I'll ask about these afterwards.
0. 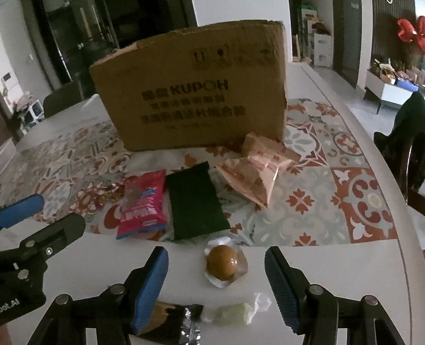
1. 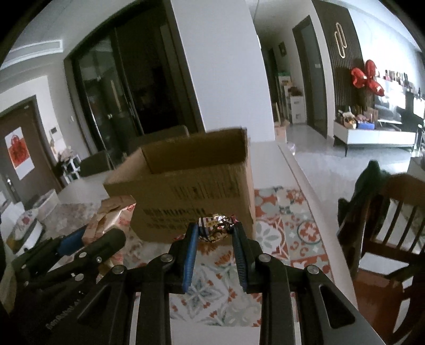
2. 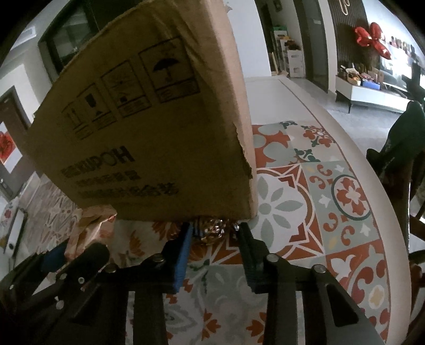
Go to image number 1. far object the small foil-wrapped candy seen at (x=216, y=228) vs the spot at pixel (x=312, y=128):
the spot at pixel (x=312, y=128)
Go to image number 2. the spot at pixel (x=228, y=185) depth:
0.093 m
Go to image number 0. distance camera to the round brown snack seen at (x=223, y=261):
0.142 m
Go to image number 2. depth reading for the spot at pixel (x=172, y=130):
0.067 m
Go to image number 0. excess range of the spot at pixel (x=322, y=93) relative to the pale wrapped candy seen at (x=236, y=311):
0.235 m
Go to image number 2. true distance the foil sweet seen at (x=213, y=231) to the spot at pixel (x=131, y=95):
0.103 m
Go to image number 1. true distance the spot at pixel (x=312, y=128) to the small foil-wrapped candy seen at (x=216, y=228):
3.291 m
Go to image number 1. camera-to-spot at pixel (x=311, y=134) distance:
2.392 m
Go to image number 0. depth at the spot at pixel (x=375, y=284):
0.108 m
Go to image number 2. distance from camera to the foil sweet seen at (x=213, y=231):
0.120 m
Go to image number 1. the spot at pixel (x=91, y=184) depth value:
0.683 m
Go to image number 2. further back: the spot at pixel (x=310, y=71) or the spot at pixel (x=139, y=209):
the spot at pixel (x=310, y=71)
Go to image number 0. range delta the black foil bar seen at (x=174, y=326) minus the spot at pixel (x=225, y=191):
-0.098 m
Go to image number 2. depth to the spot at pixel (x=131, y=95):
0.053 m
